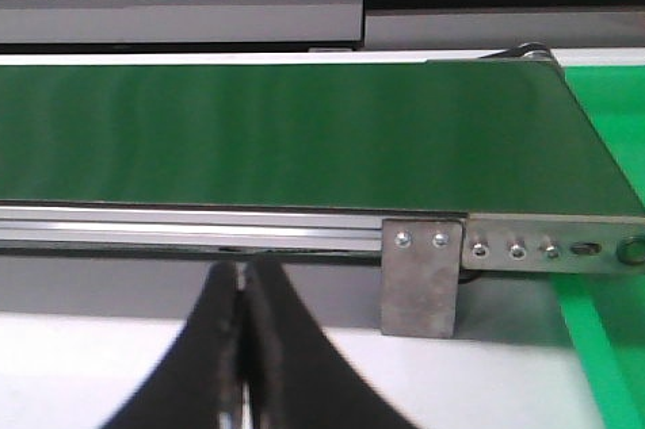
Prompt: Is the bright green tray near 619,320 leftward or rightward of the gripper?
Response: Horizontally, the bright green tray near 619,320 is offset from the gripper to the right.

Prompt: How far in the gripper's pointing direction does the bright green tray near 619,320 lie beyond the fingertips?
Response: The approach depth from the fingertips to the bright green tray near 619,320 is about 16 centimeters.

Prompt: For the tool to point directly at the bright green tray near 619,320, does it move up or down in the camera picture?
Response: For the jaws to point directly at the bright green tray near 619,320, the camera frame direction is down.

